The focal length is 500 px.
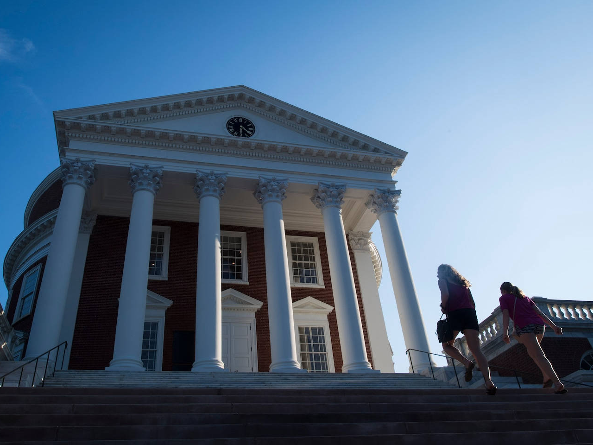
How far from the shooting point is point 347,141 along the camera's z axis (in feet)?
77.9

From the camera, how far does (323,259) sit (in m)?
26.4

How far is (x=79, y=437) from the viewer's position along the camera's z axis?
654 cm

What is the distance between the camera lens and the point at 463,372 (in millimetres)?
15668

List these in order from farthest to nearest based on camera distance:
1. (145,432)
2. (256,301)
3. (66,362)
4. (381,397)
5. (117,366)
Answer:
(256,301) → (66,362) → (117,366) → (381,397) → (145,432)

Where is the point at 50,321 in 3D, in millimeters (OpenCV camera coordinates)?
(-7911, 3197, 15981)

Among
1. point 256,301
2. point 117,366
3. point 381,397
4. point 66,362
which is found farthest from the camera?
point 256,301

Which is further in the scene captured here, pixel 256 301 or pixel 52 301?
pixel 256 301

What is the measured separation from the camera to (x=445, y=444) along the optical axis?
22.0 ft

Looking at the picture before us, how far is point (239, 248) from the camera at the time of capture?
2556cm

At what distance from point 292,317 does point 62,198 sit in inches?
380

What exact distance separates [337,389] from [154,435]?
16.0 ft

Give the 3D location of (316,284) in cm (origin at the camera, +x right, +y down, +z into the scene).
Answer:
(101, 314, 2536)

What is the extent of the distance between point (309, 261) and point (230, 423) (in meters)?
18.9

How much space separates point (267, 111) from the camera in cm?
2335

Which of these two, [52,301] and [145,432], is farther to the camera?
[52,301]

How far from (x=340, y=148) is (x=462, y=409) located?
15.5m

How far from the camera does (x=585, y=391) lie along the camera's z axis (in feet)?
34.9

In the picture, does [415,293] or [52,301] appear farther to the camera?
[415,293]

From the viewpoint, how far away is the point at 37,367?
568 inches

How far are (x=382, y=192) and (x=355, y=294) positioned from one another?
19.1 ft

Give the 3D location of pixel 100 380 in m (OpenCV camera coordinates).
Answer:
(-5.47, 4.39, 13.87)

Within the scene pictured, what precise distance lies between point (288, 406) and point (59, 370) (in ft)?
35.0
